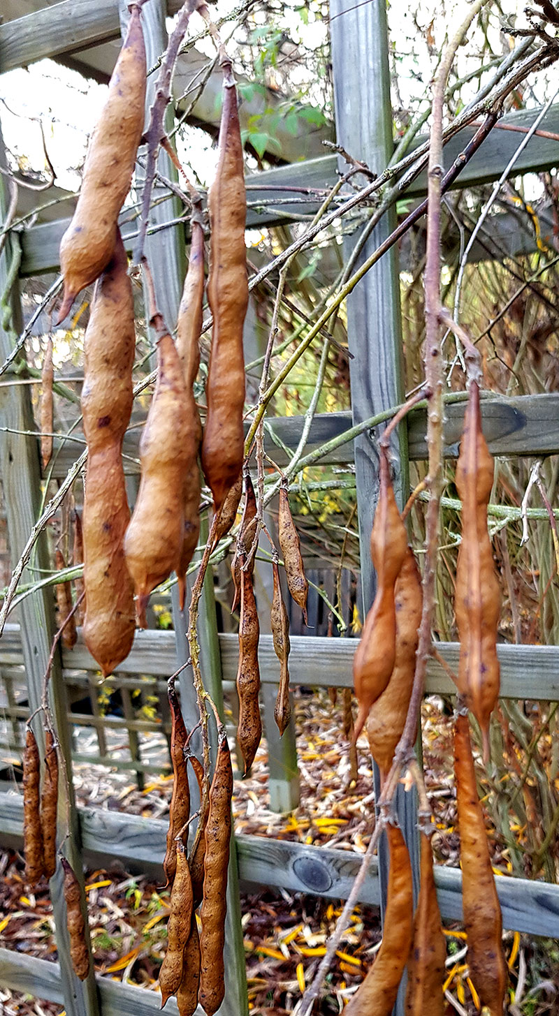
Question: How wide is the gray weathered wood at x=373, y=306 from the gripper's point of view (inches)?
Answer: ~1.5 inches

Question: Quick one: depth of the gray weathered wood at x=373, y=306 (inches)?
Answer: ~34.3 inches

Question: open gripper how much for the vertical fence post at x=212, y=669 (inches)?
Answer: ~1.5 inches

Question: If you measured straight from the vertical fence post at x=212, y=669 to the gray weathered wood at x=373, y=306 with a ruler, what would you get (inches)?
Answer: ~15.9 inches

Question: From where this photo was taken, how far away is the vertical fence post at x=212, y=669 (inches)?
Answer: ~39.7 inches

